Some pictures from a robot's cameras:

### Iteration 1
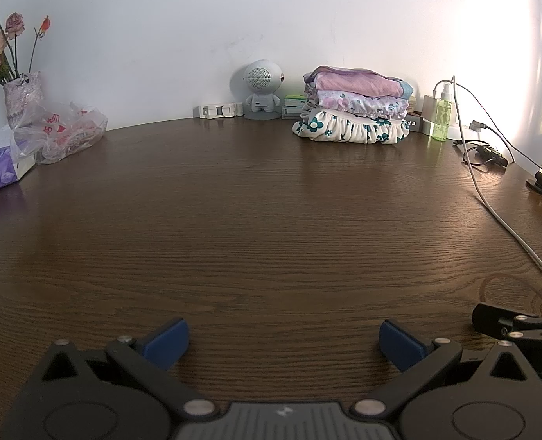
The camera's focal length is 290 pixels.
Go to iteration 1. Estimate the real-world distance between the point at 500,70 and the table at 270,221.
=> around 83.7 cm

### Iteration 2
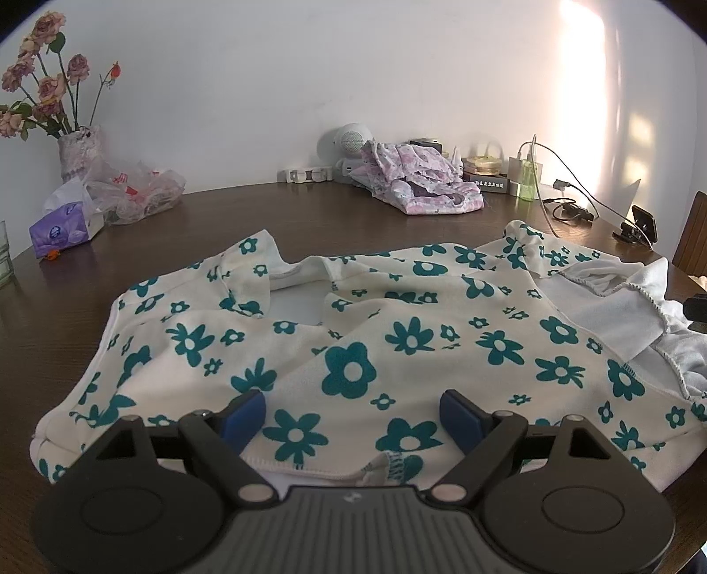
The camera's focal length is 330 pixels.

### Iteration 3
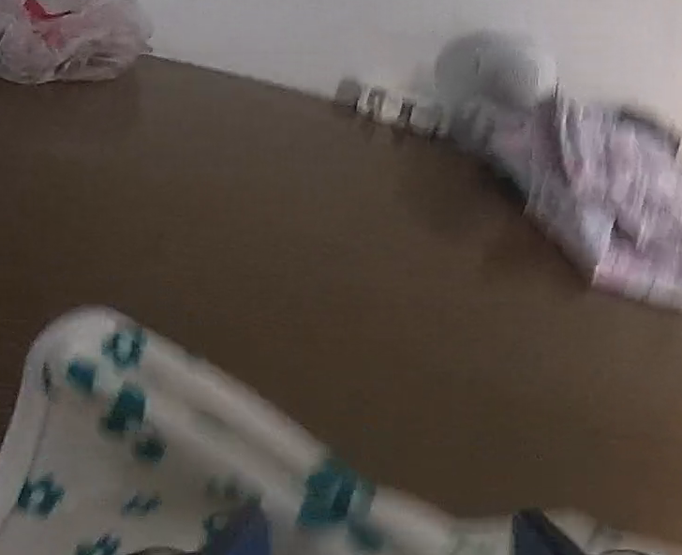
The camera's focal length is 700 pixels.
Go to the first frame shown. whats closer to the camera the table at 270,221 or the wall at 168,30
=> the table
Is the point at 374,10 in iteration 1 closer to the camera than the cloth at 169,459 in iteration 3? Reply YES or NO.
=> NO

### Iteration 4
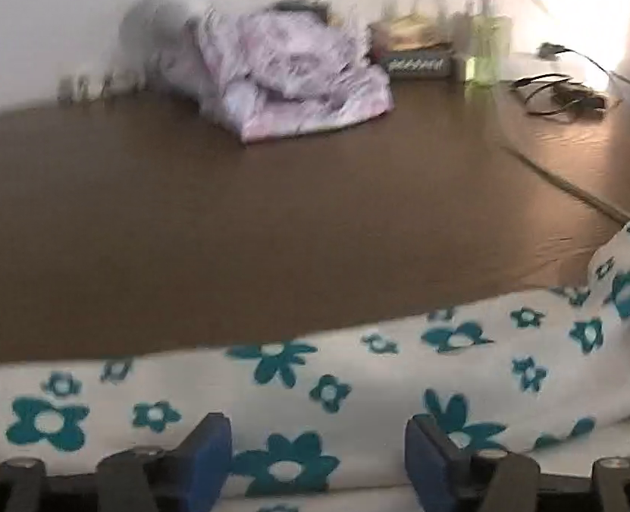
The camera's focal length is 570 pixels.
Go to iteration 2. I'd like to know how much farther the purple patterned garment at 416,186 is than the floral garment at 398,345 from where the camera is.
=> around 30.1 cm

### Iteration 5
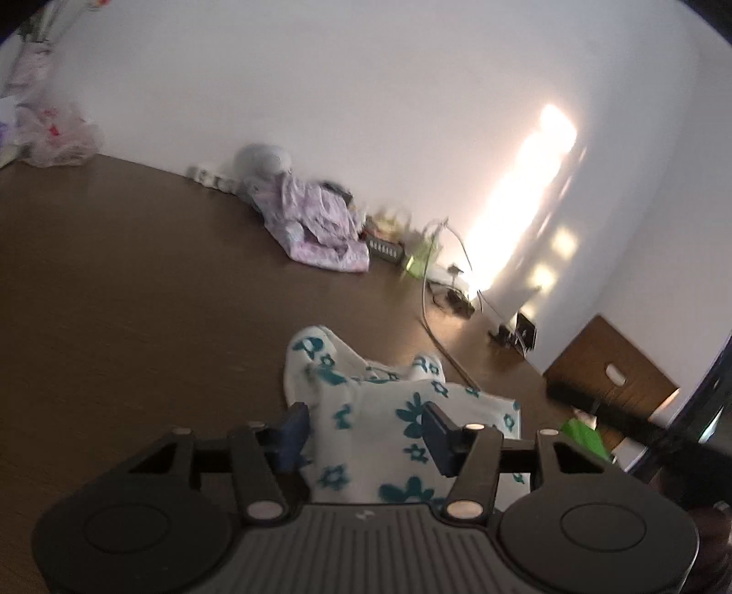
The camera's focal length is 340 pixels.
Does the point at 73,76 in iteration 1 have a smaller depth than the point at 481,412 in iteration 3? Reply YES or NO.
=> NO

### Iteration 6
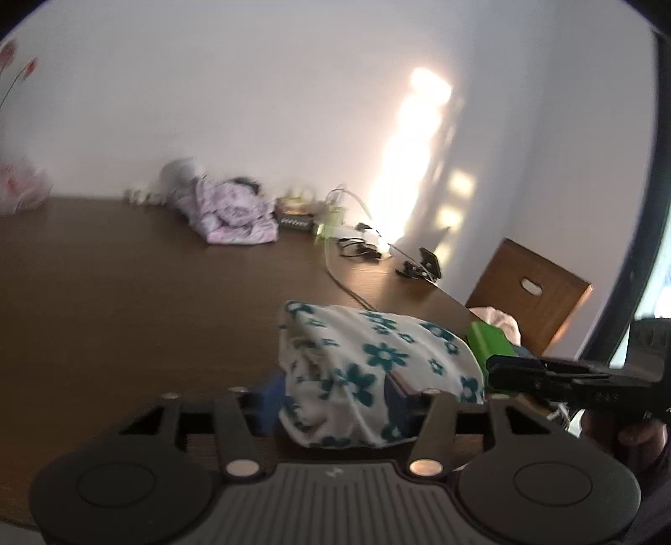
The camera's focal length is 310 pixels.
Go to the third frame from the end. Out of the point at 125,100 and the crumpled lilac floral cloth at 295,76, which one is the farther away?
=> the point at 125,100
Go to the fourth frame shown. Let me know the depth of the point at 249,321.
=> around 24.9 cm
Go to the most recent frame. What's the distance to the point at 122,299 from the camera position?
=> around 28.1 cm
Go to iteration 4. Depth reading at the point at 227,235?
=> around 32.1 cm
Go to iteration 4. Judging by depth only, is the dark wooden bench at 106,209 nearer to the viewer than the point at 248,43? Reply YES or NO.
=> YES
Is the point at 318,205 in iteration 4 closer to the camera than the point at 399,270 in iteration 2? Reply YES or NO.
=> NO
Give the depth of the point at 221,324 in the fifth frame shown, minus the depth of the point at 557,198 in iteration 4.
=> -9.4 cm
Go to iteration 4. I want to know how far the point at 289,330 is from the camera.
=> around 24.3 cm
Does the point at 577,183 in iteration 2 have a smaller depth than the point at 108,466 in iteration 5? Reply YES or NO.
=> NO
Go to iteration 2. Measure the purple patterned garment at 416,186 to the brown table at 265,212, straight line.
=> around 24.0 cm
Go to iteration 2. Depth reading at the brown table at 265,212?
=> around 47.7 cm
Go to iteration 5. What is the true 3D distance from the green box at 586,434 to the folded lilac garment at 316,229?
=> around 50.6 cm
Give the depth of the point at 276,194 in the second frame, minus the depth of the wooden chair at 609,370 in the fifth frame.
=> -24.0 cm
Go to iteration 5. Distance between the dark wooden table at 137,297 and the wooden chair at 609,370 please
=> around 109.0 cm
